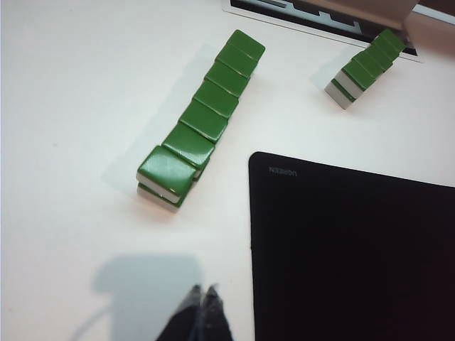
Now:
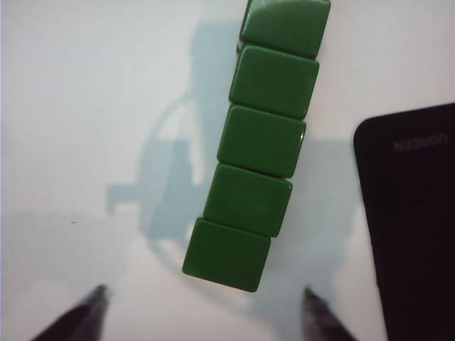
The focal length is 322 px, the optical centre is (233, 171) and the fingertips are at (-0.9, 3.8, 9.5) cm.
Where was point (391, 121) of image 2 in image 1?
[269, 156]
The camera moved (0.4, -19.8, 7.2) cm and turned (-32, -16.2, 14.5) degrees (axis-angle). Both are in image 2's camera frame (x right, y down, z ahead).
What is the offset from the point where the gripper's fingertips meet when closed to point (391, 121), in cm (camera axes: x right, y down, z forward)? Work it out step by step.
Match in image 1: (269, 156)
Lens distortion: small
Without the rotation = (269, 156) rotated by (32, 16.2, -14.5) degrees = (354, -89)
Parallax in y = -89 - 121 = -210 px
Pixels from centre = -89 - 171 = -260 px
Depth = (focal length × move down - pixels from centre × move ahead) / parallax = (322 × (-19.8) - (-260) × 7.2) / (-210) = (-6375.6 - (-1872)) / (-210) = -4503.6 / (-210) = 21.4 cm
Right of the camera = (x - centre x) × depth / focal length = (391 - 233) × 21.4 / 322 = 10.5 cm
Down from the camera = (y - centre y) × depth / focal length = (121 - 171) × 21.4 / 322 = -3.3 cm
From the fingertips = (right, down, depth) - fingertips = (10.5, -3.3, 21.4) - (-0.9, 3.8, 9.5) = (11.4, -7.1, 11.9) cm
Between the fingers? no
